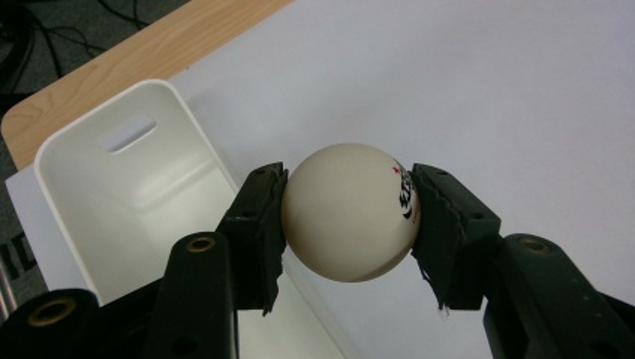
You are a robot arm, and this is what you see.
Question: how about point (27, 286), is it farther than 20 in from the camera
Answer: yes

Question: how about point (138, 39), is it farther than 31 in from the camera
Answer: no

Question: how about point (417, 160), is it farther than 20 in from the camera
Answer: no

Question: how about point (402, 126), is it farther than 17 in from the camera
Answer: no

Question: how about point (104, 35), is it farther than 65 in from the camera
Answer: no

